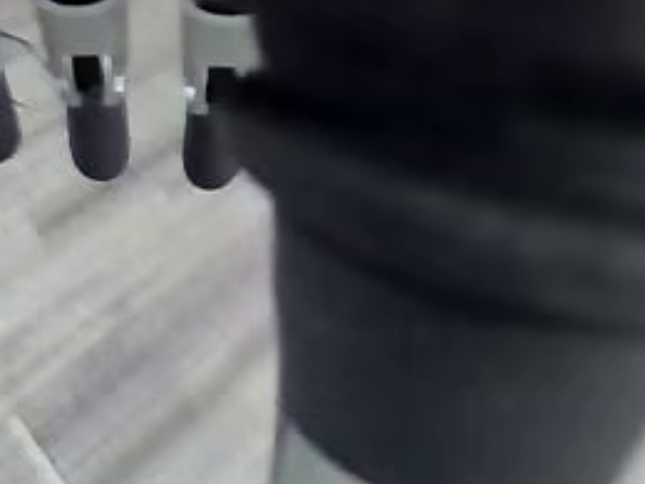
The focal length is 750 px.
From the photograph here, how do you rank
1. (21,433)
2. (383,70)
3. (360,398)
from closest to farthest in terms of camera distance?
1. (383,70)
2. (360,398)
3. (21,433)

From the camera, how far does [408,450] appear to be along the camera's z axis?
3.72 inches

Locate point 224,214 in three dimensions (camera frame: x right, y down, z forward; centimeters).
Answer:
(-9.5, -2.5, 71.0)

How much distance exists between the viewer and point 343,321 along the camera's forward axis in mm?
86

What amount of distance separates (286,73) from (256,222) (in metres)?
0.662

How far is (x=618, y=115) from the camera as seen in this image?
67mm

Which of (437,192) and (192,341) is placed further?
(192,341)

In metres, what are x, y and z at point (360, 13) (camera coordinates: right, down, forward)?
(0.003, -0.019, 0.066)

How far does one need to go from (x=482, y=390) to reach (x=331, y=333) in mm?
18

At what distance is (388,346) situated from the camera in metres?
0.084

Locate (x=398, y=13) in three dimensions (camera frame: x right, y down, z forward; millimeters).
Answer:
(6, -18, 65)

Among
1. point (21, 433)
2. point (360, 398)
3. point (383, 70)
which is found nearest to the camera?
point (383, 70)

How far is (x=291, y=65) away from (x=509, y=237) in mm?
26

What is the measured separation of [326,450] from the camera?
0.119 meters

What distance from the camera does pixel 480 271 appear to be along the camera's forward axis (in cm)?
7.1

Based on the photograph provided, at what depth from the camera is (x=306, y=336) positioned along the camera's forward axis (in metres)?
0.097

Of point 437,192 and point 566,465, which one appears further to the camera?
point 566,465

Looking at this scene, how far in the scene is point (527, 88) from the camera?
0.066 meters

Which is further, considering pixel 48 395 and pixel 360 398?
pixel 48 395

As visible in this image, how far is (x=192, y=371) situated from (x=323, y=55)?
607 mm

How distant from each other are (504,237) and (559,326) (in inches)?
0.44

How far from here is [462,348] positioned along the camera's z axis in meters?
0.078
